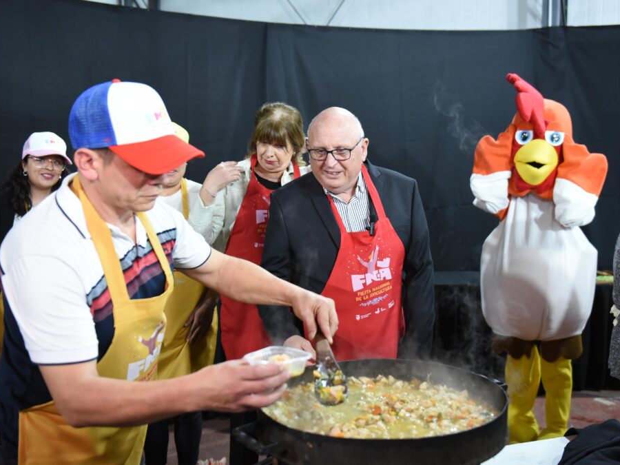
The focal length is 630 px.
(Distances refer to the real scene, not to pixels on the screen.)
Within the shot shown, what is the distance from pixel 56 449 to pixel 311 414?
760mm

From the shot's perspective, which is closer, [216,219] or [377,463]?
[377,463]

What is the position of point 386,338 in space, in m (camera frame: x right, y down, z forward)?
(0.35, 0.48, 2.86)

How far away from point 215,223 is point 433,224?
283 cm

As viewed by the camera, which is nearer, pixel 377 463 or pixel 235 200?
pixel 377 463

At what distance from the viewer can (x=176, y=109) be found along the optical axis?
493cm

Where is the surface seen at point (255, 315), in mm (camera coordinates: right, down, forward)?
(-276, 427, 3249)

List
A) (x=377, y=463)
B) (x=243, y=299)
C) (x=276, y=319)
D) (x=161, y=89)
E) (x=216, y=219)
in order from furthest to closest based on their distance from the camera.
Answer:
(x=161, y=89) > (x=216, y=219) > (x=276, y=319) > (x=243, y=299) > (x=377, y=463)

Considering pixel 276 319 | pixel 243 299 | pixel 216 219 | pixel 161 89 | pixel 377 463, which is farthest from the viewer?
pixel 161 89

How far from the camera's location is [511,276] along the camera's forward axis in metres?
3.39

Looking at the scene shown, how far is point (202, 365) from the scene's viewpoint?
11.0 ft

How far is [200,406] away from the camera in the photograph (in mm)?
1497

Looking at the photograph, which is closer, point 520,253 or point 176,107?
point 520,253

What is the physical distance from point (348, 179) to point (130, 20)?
2747 millimetres

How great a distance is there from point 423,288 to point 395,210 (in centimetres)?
39

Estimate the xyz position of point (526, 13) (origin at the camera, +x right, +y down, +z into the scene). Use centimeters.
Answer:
(209, -211, 603)

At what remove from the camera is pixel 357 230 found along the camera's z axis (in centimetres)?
281

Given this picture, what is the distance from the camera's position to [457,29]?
19.7ft

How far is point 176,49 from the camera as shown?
15.9 feet

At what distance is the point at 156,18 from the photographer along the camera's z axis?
4.76 meters

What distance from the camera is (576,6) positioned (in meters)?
5.97

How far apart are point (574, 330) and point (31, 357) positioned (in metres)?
2.89

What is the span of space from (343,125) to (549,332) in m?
1.70
